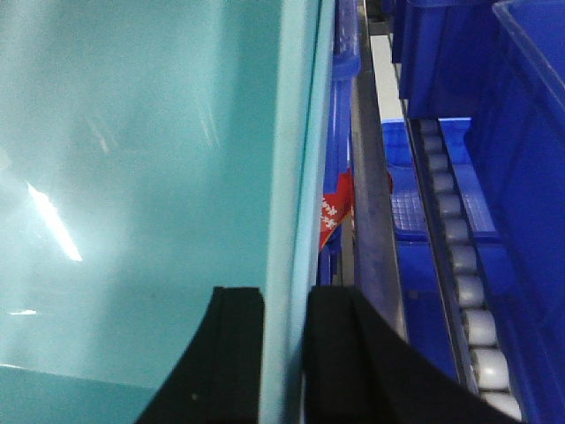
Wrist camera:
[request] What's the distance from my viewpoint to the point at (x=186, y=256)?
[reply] Somewhere near 0.232 m.
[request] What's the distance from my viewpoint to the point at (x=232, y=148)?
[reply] Somewhere near 0.237 m.
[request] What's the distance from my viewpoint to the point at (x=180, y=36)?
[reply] Somewhere near 0.223 m.
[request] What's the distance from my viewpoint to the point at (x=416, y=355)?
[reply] Somewhere near 0.082 m.
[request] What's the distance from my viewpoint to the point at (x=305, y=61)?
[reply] Somewhere near 0.152 m.
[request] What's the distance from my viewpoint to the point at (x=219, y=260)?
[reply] Somewhere near 0.235 m.
